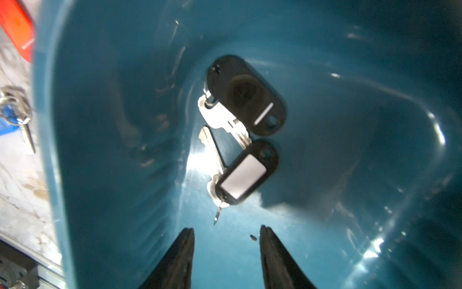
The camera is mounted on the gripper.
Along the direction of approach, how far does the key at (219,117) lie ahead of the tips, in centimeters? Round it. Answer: Around 3 cm.
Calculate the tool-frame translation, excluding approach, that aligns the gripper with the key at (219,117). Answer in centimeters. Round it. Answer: 1 cm left, then 6 cm up.
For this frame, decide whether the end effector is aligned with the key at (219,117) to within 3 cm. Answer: No.
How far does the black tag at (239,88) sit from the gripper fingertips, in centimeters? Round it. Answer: Around 8 cm.
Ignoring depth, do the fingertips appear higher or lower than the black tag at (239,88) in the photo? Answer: Lower.
